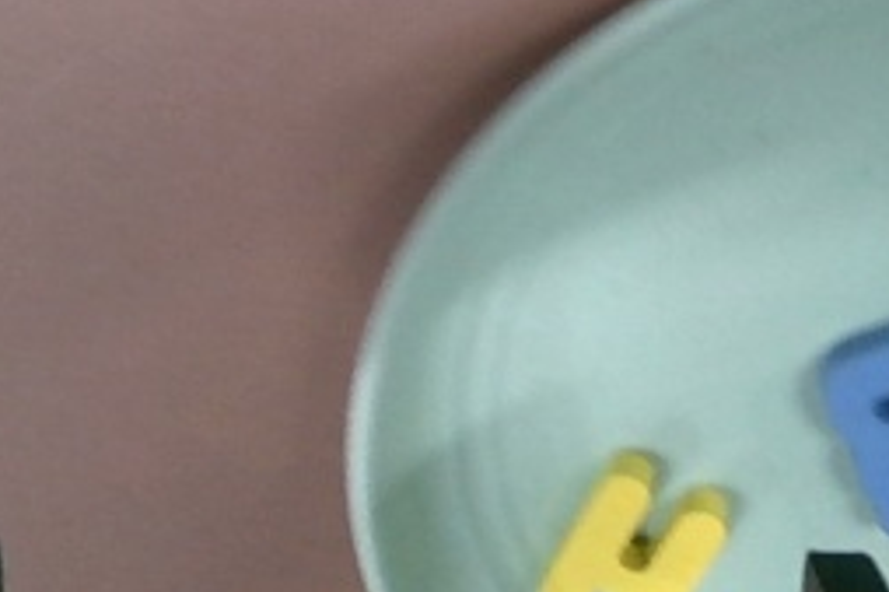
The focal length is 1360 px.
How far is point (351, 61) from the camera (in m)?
0.23
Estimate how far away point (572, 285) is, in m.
0.23
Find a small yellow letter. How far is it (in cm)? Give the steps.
Pixel: (607, 555)
Opposite edges: (576, 523), (698, 584)
Size in pixels = √((698 − 576)² + (584 − 523)²) = 136 px
Physical size ≈ 2.4 cm
Depth = focal length × physical size ÷ size in pixels = 1360 × 2.4 ÷ 136 = 24.0 cm
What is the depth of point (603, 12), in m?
0.22
